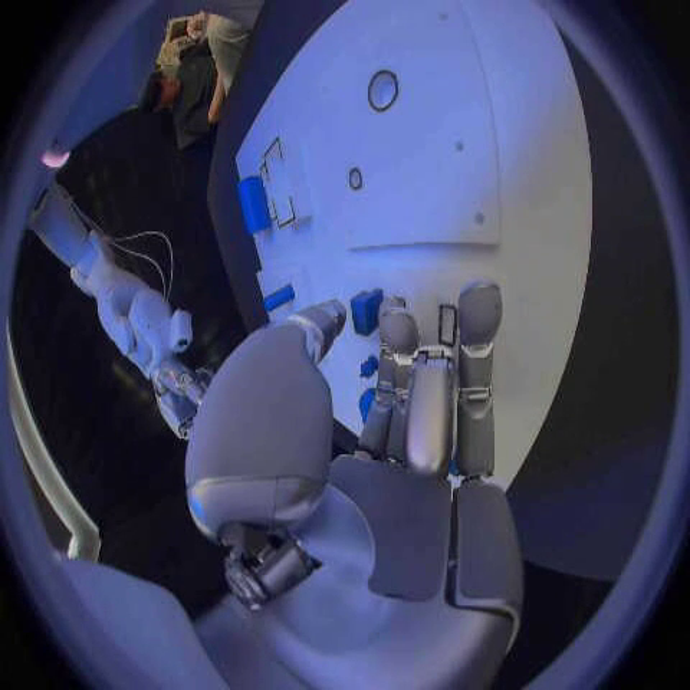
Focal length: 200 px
camera range to the blue block located at (368, 308) - 0.132 metres.
straight-line distance the spot at (483, 194) to the blue block located at (368, 308) - 0.090 metres.
farther-by the spot at (285, 148) vs the spot at (512, 381) - 0.033 metres.
camera-to-spot at (430, 137) distance - 0.074 metres.
3D dist the spot at (401, 173) to the spot at (430, 137) - 0.024 metres.
